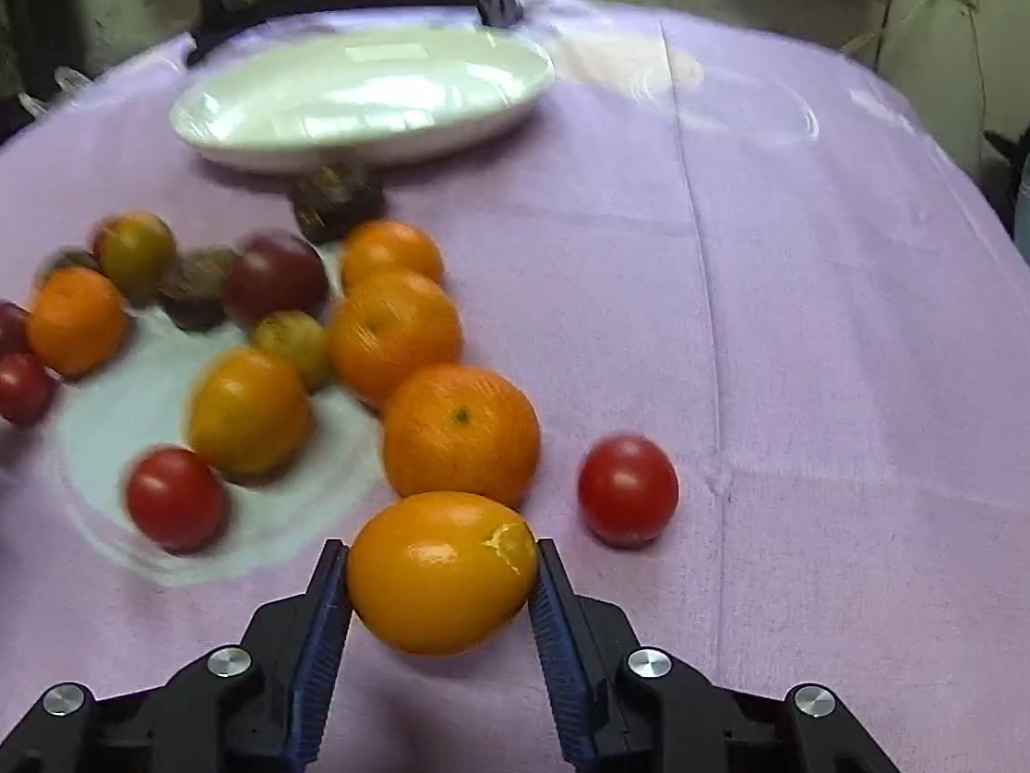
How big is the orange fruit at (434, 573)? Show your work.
Real size ≈ 3.7 cm
Edge pixels: (346, 573), (535, 573)
Apparent size = 535 − 346 = 189 px
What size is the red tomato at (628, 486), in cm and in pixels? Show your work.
Real size ≈ 3.0 cm
Edge pixels: (602, 541), (651, 441)
Apparent size = √((651 − 602)² + (541 − 441)²) = 111 px
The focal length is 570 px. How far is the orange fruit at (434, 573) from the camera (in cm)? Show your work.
Distance from the camera = focal length × real size / apparent size = 570 × 3.7 / 189 = 11.2 cm
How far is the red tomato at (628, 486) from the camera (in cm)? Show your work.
Distance from the camera = focal length × real size / apparent size = 570 × 3.0 / 111 = 15.4 cm
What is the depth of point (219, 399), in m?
0.156
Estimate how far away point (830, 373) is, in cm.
18.4
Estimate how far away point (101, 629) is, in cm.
14.1
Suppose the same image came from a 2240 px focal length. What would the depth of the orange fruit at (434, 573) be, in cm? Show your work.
Distance from the camera = focal length × real size / apparent size = 2240 × 3.7 / 189 = 43.9 cm
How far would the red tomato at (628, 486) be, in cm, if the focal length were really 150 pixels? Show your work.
Distance from the camera = focal length × real size / apparent size = 150 × 3.0 / 111 = 4.1 cm
